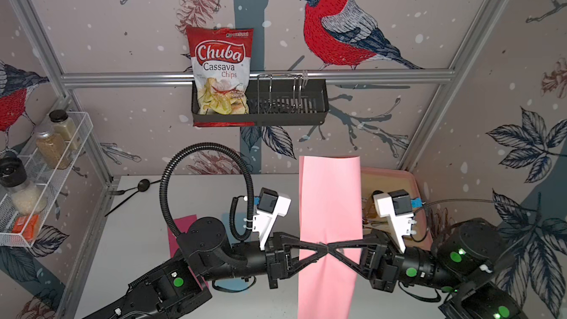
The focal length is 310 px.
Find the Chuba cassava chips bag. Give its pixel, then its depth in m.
(220, 59), 0.832 m
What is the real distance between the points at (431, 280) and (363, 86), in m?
0.757
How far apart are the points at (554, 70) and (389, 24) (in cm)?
39.3
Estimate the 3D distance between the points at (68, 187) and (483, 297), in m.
1.091
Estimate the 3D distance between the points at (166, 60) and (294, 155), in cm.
59.0
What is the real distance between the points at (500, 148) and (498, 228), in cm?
21.0
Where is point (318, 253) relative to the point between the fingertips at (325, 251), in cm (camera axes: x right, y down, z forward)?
-1.2, 0.3, -0.1
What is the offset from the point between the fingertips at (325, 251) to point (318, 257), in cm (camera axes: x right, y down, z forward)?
-1.2, 1.0, 0.2
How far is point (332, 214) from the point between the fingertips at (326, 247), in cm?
6.4
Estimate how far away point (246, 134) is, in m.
1.161
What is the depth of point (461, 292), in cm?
43.7
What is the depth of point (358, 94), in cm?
104.1
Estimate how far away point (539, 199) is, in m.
0.704
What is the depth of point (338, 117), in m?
1.116
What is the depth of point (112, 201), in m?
1.167
